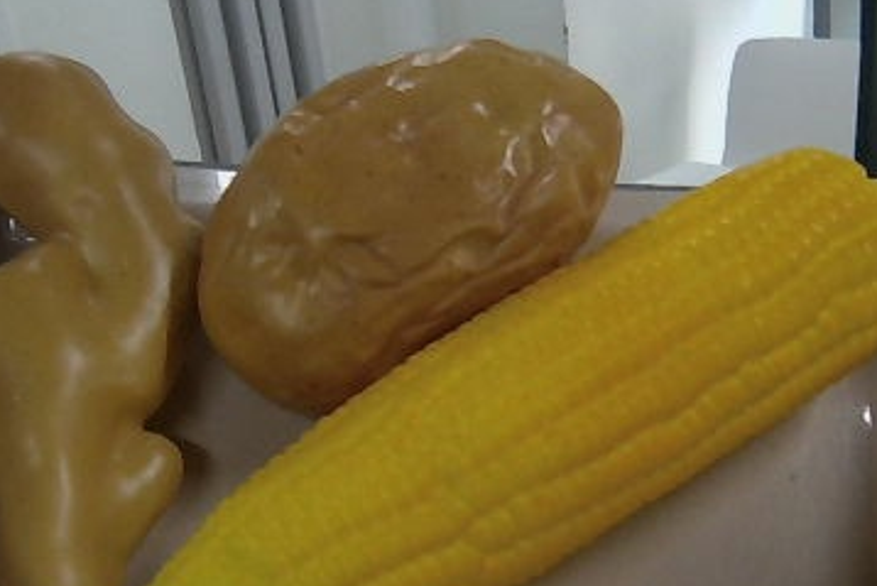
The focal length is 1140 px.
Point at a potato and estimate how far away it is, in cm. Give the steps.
Position in the image: (429, 182)
Opposite edges: (204, 325), (592, 81)
Span in pixels = √((592 - 204)² + (325 - 81)²) = 458 px
Real span ≈ 7.8 cm
Depth = focal length · real span / span in pixels = 1140 · 7.8 / 458 = 19.4 cm
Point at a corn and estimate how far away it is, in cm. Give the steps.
Position in the image: (594, 391)
Opposite edges: (447, 337), (578, 547)
Span in pixels = √((578 - 447)² + (547 - 337)²) = 248 px
Real span ≈ 3.9 cm
Depth = focal length · real span / span in pixels = 1140 · 3.9 / 248 = 17.9 cm
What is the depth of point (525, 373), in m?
0.174
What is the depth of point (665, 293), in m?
0.181
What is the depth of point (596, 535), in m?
0.182
